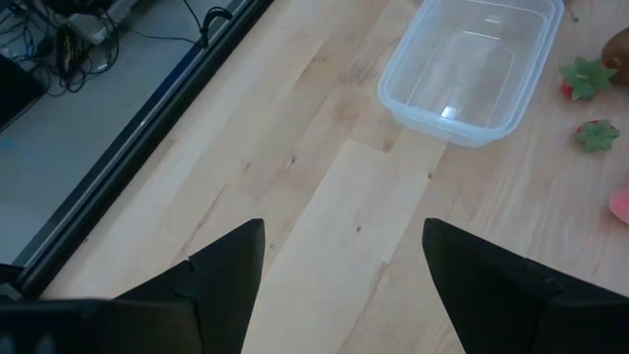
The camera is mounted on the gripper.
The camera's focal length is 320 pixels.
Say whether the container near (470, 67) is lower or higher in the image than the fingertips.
In the image, the container near (470, 67) appears higher than the fingertips.
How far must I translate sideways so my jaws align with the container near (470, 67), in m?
Lining my fingers up with the container near (470, 67) takes a sideways move of 0.154 metres to the right.
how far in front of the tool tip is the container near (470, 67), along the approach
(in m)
The container near (470, 67) lies ahead of the gripper tips, along the gripper axis, by 0.266 metres.
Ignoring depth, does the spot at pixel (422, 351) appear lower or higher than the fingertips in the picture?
The spot at pixel (422, 351) is lower in the picture.
